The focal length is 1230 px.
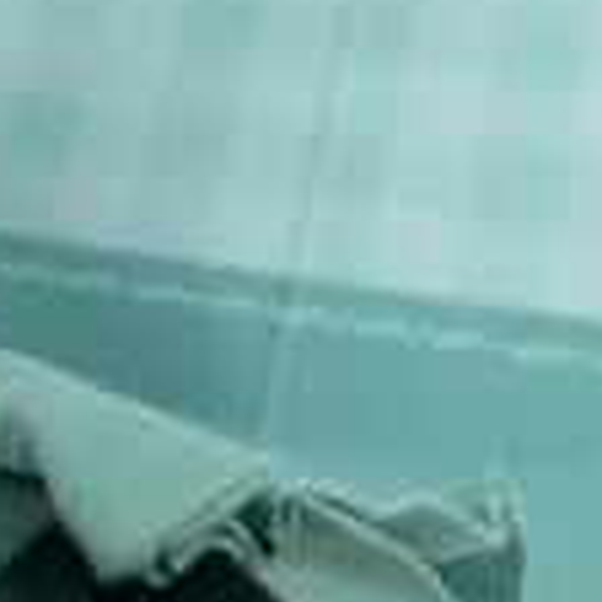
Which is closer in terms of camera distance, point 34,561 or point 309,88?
point 34,561

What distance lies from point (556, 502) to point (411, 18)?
24.9cm

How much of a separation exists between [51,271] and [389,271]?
0.164 m

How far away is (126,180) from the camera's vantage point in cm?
61.6

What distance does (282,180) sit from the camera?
61.1 cm

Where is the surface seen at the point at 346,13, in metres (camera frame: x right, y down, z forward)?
(0.023, -0.147, 0.640)

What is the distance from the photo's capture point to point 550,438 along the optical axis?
558mm

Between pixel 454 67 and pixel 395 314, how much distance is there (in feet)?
0.434

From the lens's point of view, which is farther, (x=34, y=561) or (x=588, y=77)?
(x=588, y=77)

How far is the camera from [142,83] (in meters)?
0.634

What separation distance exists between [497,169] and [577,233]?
0.157 feet

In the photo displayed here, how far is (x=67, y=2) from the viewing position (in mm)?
655

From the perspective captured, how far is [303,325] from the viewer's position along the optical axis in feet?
1.915

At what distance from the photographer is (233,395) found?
574 millimetres

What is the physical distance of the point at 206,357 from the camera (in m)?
0.580

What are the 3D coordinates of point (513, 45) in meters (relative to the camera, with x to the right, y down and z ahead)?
(0.102, -0.125, 0.625)

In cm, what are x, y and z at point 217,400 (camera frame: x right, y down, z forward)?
(-3.9, 4.6, 57.3)

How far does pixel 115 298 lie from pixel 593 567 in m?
0.243

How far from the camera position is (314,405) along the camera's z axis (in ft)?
1.867

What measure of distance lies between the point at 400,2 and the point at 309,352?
191 mm

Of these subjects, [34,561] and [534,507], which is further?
[534,507]
